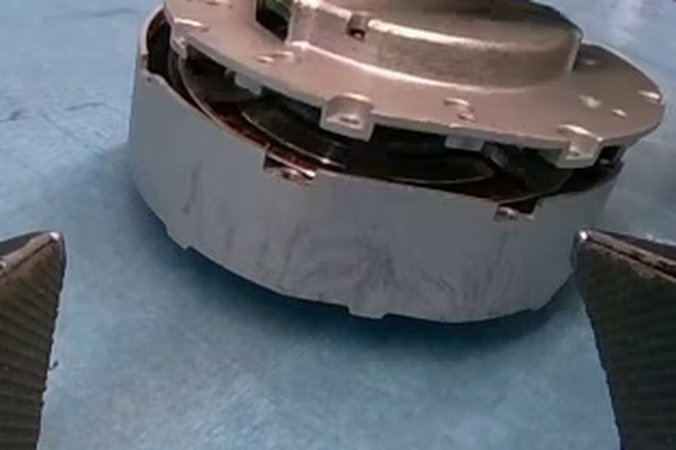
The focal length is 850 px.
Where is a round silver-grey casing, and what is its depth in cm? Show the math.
Pixel: (336, 231)
Edge pixels: (136, 63), (605, 200)
Span in pixels = sqrt((605 - 136)^2 + (200 - 63)^2) = 489 px
Physical span ≈ 8.3 cm
Depth = focal length * physical span / span in pixels = 850 * 8.3 / 489 = 14.4 cm
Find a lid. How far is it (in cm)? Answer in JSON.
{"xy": [423, 48], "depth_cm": 13.3}
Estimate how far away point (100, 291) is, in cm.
14.7
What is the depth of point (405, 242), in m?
0.133
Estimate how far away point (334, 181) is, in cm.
13.0
